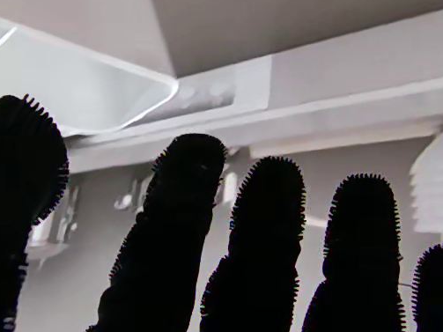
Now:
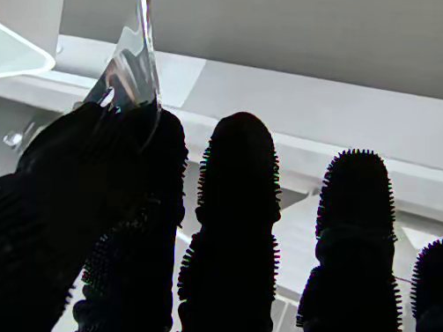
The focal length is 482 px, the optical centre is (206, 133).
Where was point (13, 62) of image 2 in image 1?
[137, 104]
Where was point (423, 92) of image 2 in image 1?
out of view
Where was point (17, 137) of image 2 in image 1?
[126, 199]
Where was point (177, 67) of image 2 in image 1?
[246, 73]
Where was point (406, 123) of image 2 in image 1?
out of view
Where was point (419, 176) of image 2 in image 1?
out of view
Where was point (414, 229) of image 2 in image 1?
out of view
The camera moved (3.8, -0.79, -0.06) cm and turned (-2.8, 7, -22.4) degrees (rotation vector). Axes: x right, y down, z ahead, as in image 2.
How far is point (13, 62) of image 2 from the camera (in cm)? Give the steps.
In image 1: (137, 104)
Lens distortion: small
With the camera's turn undone = (137, 104) rotated by (2.8, -7, 22.4) degrees = (98, 43)
Parallax in x = 98 − 13 = 85 px
Pixels from centre = 98 − 206 = -108 px
Depth = (focal length × move right − pixels from centre × move ahead) / parallax = (482 × 3.8 − (-108) × (-0.06)) / 85 = (1831.6 − 6.48) / 85 = 1825.12 / 85 = 21.5 cm
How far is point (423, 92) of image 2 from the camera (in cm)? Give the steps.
In image 1: out of view, so can't triangulate
Depth by eye ≈ 36.8 cm
